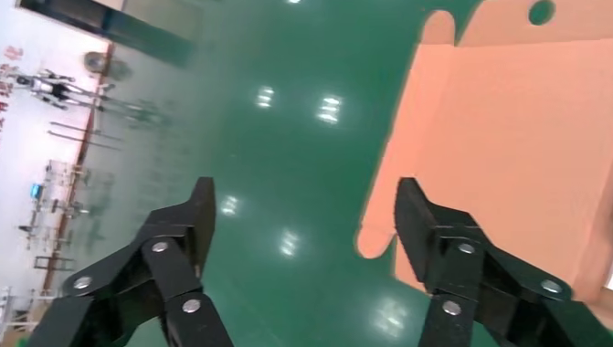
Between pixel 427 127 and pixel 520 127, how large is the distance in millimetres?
96

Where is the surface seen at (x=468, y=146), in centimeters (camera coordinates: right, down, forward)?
(15.6, -2.6, 39.2)

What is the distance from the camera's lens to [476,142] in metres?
0.387

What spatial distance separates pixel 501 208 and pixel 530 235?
32 millimetres

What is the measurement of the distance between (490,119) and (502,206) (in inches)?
3.32

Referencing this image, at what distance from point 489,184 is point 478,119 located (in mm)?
66

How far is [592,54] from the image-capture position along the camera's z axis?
0.333m

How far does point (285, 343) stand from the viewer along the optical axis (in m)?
0.569

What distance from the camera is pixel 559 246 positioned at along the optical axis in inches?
12.70

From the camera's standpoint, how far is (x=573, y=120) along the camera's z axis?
1.090 feet

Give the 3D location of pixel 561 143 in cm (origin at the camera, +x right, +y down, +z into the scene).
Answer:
(20.9, -2.4, 33.5)

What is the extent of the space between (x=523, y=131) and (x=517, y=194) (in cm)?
5.6

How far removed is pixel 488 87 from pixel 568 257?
0.551ft

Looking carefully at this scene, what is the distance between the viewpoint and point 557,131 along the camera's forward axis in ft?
1.112

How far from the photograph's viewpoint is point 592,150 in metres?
0.320

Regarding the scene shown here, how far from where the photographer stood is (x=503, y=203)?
1.172 feet

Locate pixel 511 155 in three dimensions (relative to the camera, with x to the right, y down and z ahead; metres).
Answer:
(0.181, -0.016, 0.361)

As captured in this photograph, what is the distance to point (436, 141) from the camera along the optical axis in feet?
1.383
